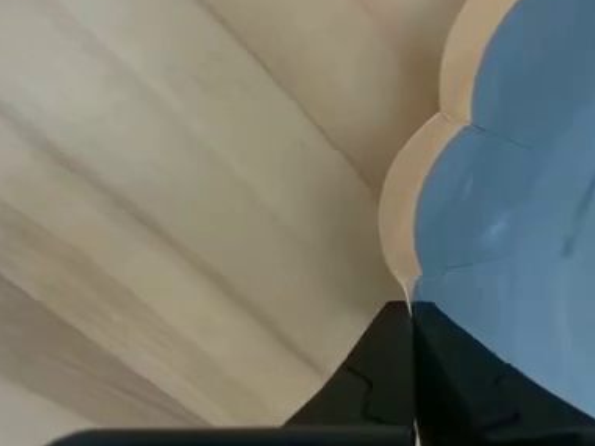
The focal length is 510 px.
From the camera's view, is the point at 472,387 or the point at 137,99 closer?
the point at 472,387

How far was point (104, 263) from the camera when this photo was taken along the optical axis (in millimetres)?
113

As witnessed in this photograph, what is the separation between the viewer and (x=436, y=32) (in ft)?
0.352

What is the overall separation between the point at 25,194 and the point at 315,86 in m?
0.061

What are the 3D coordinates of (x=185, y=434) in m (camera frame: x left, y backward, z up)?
(0.008, -0.037, -0.015)

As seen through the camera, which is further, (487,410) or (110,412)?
(110,412)

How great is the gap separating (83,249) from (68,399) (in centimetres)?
3.6

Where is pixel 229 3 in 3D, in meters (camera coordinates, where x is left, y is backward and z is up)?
(0.013, -0.102, 0.042)

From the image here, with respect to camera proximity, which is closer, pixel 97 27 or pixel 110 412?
pixel 97 27

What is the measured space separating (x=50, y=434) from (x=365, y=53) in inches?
4.31

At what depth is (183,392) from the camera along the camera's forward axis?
0.403 feet

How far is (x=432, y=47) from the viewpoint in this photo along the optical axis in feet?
0.354

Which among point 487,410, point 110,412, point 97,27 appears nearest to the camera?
point 487,410

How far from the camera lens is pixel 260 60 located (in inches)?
4.15

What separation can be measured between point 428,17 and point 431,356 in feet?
0.231

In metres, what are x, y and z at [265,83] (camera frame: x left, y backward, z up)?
(0.006, -0.106, 0.028)

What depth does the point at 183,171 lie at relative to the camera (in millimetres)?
109

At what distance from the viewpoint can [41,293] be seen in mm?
113

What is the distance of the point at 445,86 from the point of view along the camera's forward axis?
10.7 centimetres

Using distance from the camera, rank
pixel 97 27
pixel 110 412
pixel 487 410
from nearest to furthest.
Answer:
pixel 487 410, pixel 97 27, pixel 110 412

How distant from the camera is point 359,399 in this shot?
64 millimetres

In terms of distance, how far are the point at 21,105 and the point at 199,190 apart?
35mm

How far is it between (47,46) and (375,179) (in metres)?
0.068
